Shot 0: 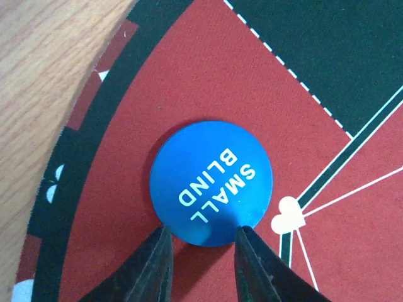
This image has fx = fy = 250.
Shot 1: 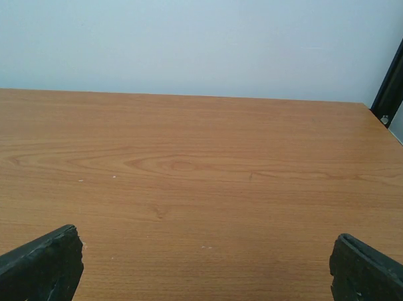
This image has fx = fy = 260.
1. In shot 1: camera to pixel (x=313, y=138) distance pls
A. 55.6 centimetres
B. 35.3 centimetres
B
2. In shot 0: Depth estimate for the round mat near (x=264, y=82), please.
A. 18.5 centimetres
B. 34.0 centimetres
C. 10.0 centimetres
C
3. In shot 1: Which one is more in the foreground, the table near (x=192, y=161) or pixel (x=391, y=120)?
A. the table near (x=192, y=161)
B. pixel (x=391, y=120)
A
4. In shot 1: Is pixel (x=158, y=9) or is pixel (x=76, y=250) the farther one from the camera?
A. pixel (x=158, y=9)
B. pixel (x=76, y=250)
A
